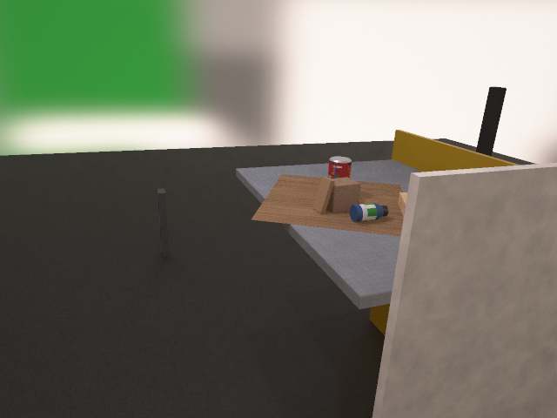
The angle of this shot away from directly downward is 69 degrees.
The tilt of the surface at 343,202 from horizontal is 90 degrees.
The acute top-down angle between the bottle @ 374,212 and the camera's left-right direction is 18 degrees.
